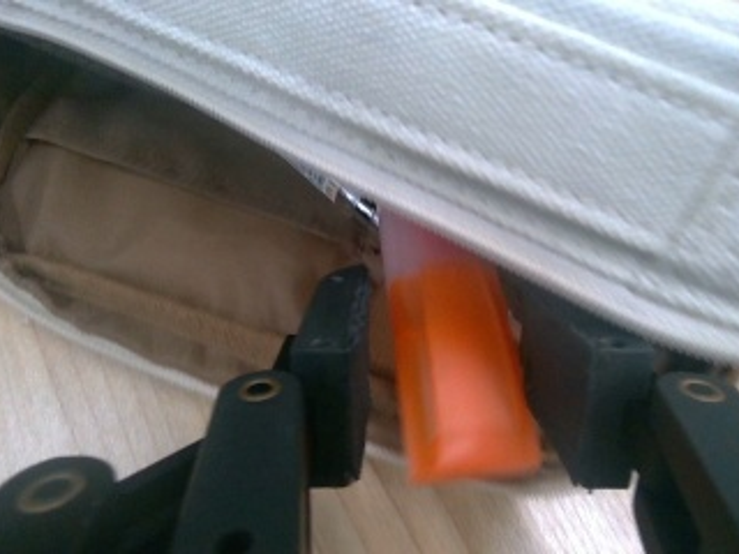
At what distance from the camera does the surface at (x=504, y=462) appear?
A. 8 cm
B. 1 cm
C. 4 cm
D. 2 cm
A.
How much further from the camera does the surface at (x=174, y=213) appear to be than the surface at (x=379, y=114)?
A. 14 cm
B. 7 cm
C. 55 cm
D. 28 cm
B.
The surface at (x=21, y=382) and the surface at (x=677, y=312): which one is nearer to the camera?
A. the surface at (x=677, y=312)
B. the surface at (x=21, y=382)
A.
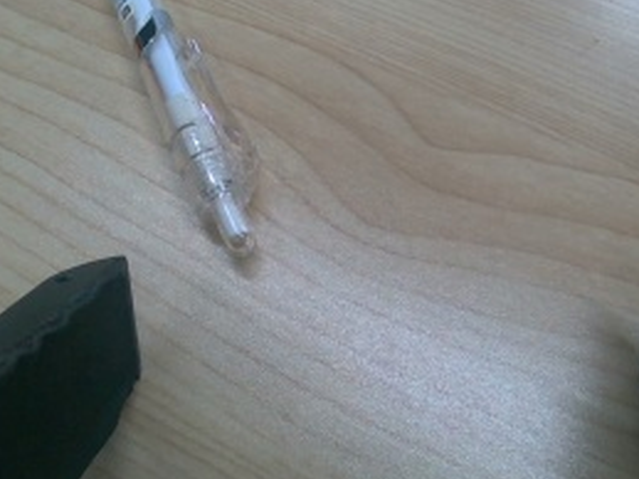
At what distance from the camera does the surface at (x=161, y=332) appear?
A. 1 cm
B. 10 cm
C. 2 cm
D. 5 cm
B.
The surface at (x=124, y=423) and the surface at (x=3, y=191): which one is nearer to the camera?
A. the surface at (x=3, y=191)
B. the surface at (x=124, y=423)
B.
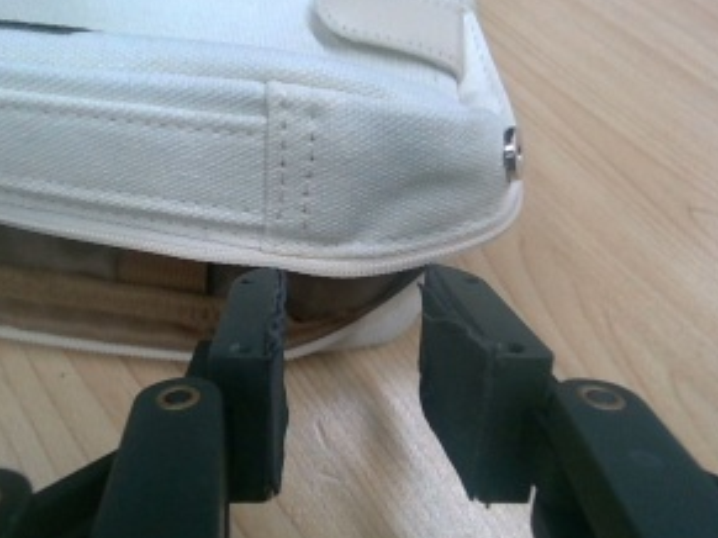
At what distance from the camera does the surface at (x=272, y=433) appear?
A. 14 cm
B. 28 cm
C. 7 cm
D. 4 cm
C.
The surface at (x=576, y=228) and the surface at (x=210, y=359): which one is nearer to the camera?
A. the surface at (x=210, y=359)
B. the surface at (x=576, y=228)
A.
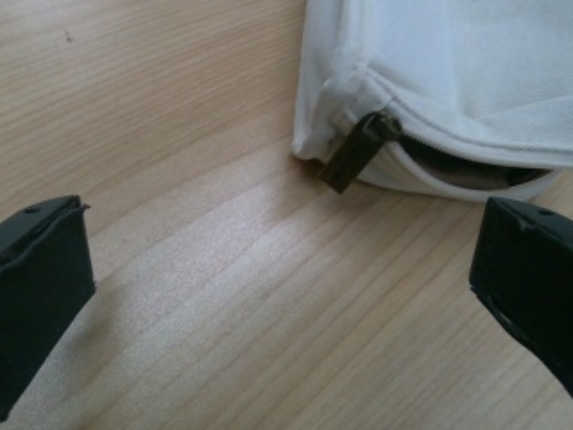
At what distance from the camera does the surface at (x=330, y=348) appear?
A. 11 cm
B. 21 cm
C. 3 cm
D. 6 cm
A.
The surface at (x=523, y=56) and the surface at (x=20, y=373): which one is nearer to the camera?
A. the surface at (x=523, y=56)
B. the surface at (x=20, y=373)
B.
